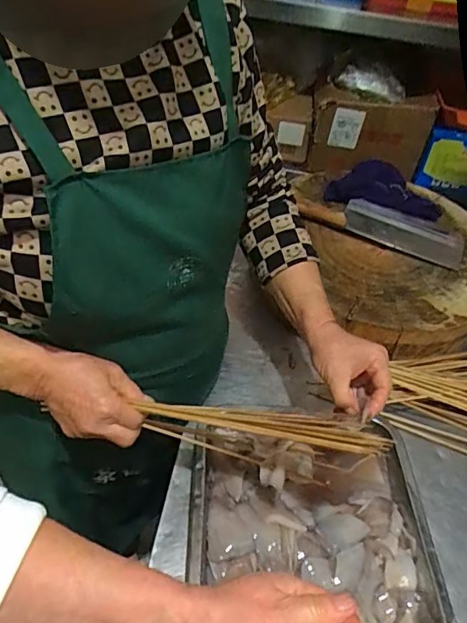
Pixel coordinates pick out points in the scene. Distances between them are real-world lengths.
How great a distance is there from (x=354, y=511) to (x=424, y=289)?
1.165ft

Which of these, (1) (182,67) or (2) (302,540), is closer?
(1) (182,67)

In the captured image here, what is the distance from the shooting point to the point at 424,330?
683 millimetres

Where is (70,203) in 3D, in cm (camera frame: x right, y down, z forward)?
(-13.4, -8.9, 40.5)

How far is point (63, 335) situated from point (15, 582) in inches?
8.89

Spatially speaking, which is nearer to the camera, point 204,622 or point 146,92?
point 204,622

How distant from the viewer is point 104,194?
42.5 cm

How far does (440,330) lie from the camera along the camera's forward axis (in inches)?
26.89

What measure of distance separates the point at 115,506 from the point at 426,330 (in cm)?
49.5

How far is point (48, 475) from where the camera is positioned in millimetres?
602

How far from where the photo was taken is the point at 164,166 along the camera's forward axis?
459mm

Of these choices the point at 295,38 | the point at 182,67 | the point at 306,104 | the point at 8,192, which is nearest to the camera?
the point at 8,192

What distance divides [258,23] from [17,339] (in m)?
1.02

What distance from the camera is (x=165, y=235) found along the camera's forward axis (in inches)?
18.74

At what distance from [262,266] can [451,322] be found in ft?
0.94

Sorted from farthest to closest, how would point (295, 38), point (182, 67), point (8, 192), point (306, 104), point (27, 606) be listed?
point (306, 104)
point (295, 38)
point (182, 67)
point (8, 192)
point (27, 606)

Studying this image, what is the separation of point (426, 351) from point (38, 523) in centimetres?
56.1

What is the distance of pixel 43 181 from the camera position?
412 mm

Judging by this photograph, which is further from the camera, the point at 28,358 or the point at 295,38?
the point at 295,38

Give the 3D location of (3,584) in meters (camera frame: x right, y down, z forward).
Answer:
(-0.153, 0.181, 0.327)

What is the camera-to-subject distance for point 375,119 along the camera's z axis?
1278 millimetres

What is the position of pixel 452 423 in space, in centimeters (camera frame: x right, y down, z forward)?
(29.6, 15.1, 66.7)

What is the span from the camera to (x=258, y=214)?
0.62m
